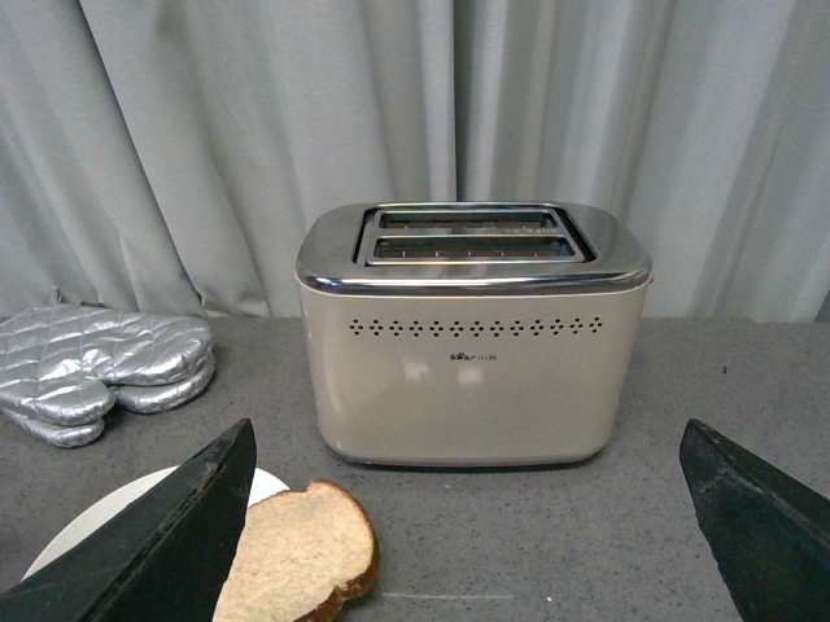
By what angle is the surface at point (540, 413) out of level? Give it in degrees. 89°
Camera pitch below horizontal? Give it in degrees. 31°
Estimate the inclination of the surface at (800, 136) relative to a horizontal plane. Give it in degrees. 89°
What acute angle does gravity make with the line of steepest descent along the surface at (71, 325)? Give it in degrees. 87°
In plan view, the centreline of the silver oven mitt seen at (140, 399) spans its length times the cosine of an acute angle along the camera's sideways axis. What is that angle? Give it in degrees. 28°
